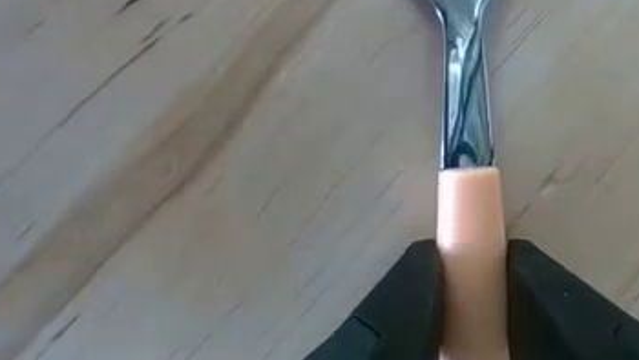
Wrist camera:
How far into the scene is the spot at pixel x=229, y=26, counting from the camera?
8.5 cm

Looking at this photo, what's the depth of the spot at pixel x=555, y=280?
8.2 cm

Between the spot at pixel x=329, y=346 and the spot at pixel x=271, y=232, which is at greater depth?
the spot at pixel x=271, y=232

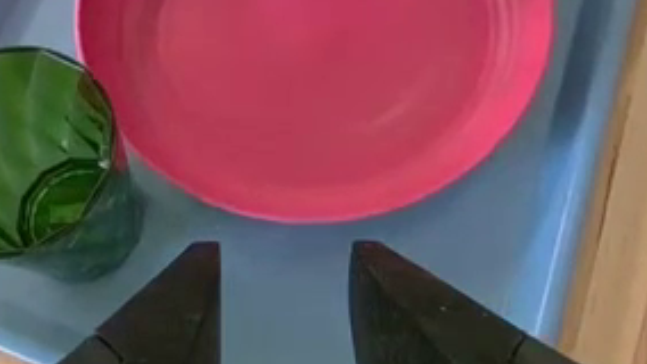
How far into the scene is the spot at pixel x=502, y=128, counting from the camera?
37.0 cm

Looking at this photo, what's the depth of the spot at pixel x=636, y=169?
40.5 cm

